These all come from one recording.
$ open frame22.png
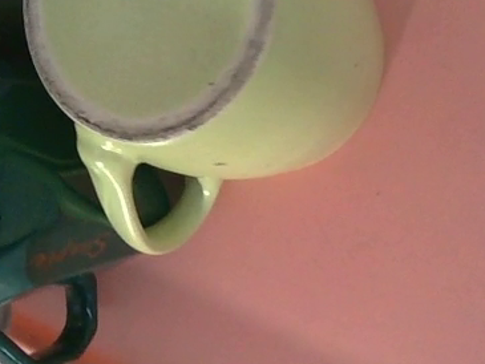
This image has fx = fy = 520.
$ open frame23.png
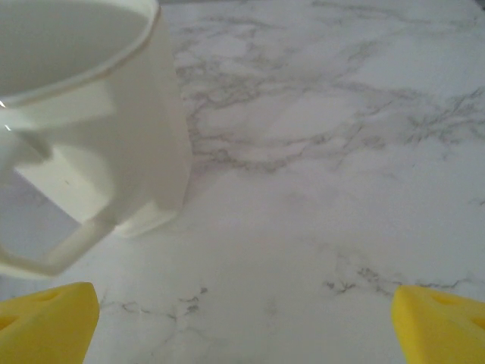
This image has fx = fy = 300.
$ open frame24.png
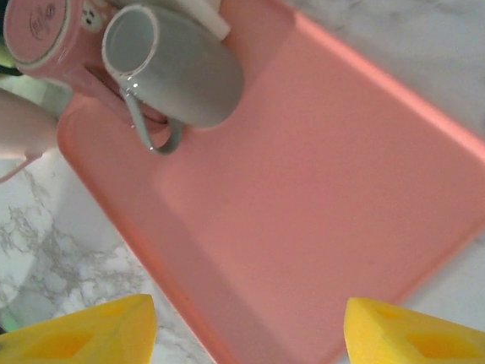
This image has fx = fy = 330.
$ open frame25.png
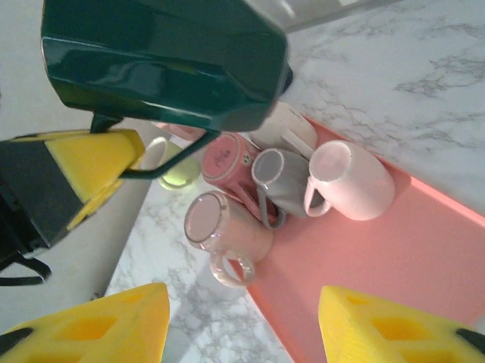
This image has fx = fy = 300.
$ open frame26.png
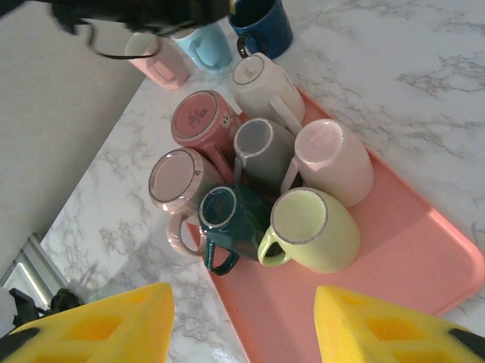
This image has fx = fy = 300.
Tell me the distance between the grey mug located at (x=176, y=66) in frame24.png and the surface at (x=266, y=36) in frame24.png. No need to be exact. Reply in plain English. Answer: Looks like 4 in.
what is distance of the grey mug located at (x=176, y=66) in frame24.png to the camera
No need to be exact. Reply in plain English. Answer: It's about 9 in away.
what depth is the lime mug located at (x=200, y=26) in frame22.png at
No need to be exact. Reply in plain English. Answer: Looks like 4 in.
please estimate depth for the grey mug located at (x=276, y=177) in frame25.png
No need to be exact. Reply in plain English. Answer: 15 in.
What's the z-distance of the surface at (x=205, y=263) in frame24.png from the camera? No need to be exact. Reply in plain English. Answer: Its depth is about 12 in.
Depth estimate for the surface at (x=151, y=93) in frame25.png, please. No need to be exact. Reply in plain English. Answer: That's 5 in.
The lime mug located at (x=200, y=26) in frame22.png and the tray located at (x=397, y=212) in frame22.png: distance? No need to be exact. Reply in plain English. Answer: ~5 in
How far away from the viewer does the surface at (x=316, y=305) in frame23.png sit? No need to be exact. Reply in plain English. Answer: Depth: 6 in.
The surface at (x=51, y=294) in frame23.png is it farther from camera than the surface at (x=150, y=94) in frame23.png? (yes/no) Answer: No
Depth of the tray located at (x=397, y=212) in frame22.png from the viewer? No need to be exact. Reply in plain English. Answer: About 8 in.
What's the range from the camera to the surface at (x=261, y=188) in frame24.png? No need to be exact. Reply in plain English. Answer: Around 11 in.
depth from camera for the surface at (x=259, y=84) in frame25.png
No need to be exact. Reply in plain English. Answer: Roughly 6 in from the viewpoint.
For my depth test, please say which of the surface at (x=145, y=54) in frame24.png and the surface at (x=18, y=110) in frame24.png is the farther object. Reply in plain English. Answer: The surface at (x=18, y=110) in frame24.png, by depth.
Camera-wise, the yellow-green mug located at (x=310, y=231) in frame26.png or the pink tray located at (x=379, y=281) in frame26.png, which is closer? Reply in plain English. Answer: The yellow-green mug, I think.
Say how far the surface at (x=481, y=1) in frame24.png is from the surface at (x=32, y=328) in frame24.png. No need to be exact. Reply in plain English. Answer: 12 in or so.
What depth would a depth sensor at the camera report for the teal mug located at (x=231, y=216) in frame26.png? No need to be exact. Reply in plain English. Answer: It's roughly 12 in from the lens.
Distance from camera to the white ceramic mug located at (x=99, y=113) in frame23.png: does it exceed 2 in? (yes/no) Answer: Yes
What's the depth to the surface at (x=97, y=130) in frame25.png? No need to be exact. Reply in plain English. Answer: Roughly 6 in.
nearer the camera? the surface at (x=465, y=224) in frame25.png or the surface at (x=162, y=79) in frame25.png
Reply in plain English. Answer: That's the surface at (x=162, y=79) in frame25.png.
